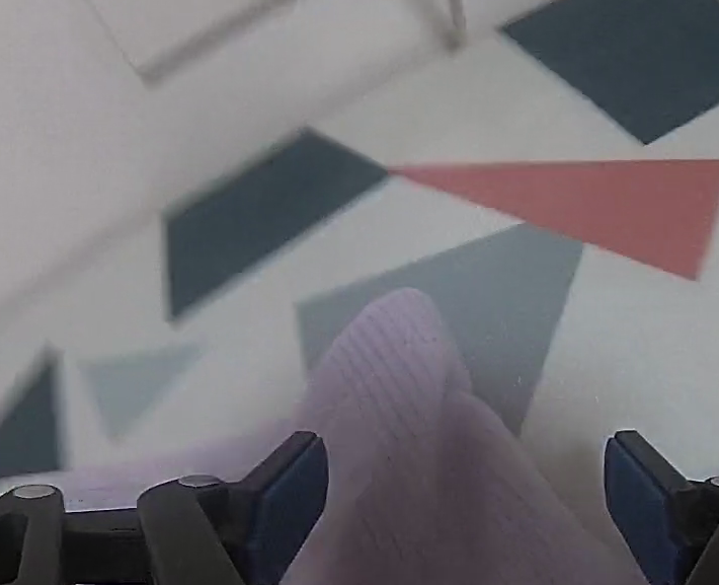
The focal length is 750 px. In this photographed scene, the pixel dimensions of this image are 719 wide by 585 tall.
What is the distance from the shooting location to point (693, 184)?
9.21 inches

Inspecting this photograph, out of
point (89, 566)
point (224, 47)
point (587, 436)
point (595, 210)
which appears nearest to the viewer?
point (89, 566)

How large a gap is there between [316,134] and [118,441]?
6.26 inches

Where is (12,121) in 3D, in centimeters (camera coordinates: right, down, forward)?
(-15.2, -7.2, 30.3)

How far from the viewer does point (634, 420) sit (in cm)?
19.4

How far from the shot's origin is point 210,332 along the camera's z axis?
0.289 meters

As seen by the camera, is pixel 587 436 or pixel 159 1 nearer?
pixel 587 436

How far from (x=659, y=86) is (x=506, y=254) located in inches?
3.70

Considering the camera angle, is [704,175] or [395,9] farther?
[395,9]

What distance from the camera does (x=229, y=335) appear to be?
0.931 ft

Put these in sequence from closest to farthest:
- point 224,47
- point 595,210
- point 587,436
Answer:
point 587,436
point 595,210
point 224,47

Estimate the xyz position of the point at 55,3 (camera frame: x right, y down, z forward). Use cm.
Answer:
(-12.6, -11.3, 27.8)

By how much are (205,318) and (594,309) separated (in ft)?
0.491

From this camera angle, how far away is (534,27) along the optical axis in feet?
1.064

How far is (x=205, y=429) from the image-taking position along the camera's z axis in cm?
25.8

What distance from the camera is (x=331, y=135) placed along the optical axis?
0.335m

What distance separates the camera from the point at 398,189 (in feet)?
0.963

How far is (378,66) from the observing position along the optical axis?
337 mm

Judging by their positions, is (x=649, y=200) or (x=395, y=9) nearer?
(x=649, y=200)

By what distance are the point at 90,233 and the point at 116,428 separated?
10.9 cm

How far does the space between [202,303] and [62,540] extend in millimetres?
220

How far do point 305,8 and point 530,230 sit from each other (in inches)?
5.54

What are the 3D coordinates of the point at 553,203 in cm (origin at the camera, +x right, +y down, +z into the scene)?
(6.6, -3.0, 25.5)
